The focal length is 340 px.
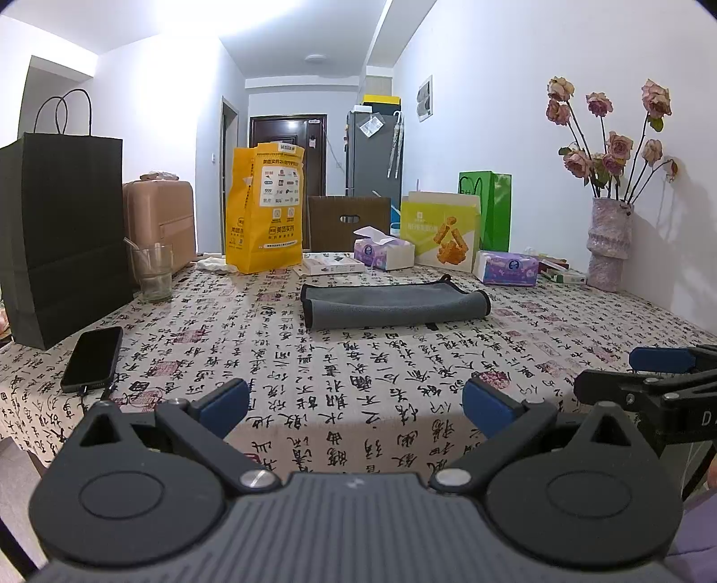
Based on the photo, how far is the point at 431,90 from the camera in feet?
7.27

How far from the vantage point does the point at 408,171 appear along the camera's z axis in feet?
10.28

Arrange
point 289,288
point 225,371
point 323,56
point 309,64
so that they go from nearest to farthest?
point 225,371 < point 289,288 < point 323,56 < point 309,64

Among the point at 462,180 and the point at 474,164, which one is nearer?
the point at 462,180

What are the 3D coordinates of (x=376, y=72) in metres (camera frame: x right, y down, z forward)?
(0.248, -2.836, 3.492)

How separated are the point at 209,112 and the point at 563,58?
3.23 meters

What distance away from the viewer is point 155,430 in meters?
0.08

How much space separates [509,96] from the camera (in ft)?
4.04

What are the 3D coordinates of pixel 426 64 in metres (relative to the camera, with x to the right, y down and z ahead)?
(0.586, -1.967, 2.259)

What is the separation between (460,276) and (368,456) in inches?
23.20

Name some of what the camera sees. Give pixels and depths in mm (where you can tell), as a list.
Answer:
- patterned tablecloth [359, 372]: 366 mm
- flower vase [609, 245]: 670 mm
- yellow bag [264, 209]: 735 mm
- phone [92, 359]: 322 mm
- glass [152, 271]
- black paper bag [63, 233]

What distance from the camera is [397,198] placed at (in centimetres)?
345.9

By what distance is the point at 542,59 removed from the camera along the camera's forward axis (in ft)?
3.03

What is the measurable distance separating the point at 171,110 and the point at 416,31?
94.89 inches

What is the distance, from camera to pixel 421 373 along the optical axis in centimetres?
36.3

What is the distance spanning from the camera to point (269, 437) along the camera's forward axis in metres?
0.27

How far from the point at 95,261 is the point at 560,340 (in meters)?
0.78

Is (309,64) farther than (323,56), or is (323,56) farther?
(309,64)
